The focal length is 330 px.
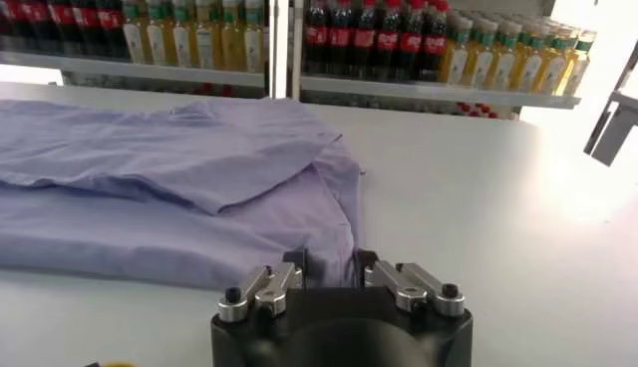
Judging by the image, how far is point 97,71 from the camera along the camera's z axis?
103.3 centimetres

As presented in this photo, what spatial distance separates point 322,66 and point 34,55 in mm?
878

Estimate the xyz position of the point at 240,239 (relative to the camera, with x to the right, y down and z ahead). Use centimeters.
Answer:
(-6.6, 4.2, 26.5)

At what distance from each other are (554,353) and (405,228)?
13.1cm

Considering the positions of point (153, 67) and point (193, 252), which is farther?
point (153, 67)

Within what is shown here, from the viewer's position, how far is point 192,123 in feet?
1.448

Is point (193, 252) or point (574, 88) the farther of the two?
point (574, 88)

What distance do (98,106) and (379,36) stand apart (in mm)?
772

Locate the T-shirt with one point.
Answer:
[151, 170]

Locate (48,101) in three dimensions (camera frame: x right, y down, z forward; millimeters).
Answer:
(-375, -118, 448)

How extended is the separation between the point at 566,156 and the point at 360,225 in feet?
1.186

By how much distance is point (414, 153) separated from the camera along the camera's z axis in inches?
16.71

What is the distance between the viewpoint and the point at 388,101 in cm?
127.0

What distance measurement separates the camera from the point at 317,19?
953 millimetres

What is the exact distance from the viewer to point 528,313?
22.2 centimetres

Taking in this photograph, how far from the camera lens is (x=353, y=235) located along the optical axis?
26.9cm

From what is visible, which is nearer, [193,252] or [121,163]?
[193,252]

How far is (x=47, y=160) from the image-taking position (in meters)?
0.320
